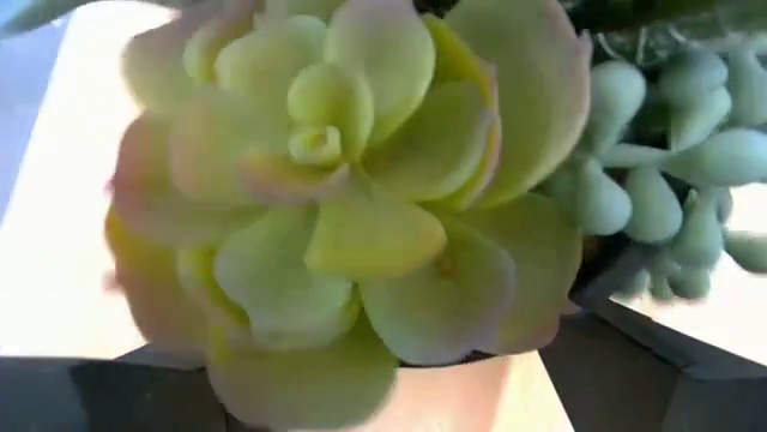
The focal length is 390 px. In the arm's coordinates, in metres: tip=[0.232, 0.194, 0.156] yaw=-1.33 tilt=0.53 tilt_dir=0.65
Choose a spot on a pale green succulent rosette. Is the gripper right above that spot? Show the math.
Pale green succulent rosette: pixel (348, 205)
Going straight down, the gripper lands at: (422, 287)
Gap right in the picture: about -0.003 m
Gap up in the picture: about 0.015 m
Picture right, in the arm's axes = (cos(yaw), sin(yaw)) = (cos(-1.33), sin(-1.33)) = (0.238, -0.971)
Picture up, in the arm's axes = (-sin(yaw), cos(yaw)) = (0.971, 0.238)
Move = gap right * picture right + gap up * picture up = -0.003 * (0.238, -0.971) + 0.015 * (0.971, 0.238) = (0.014, 0.006) m
Goal = tip + move = (0.232, 0.194) + (0.014, 0.006) = (0.246, 0.200) m
Distance to move = sqrt(0.014^2 + 0.006^2) = 0.015 m
Lined up (within 0.02 m)? 0.015 < 0.02, so yes
